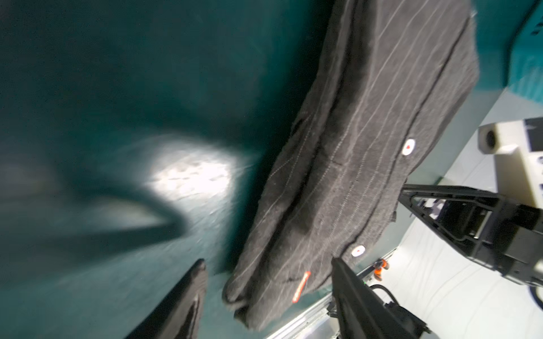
To centre the cloth near (398,72) in the frame, would a left or right pan of the camera help?
Right.

Would the pale button near (359,250) be right of centre in a horizontally flipped copy of this image?
No.

Which way should the pale button near (359,250) slide to get closer to the centre of the photo, left or right?
Left.

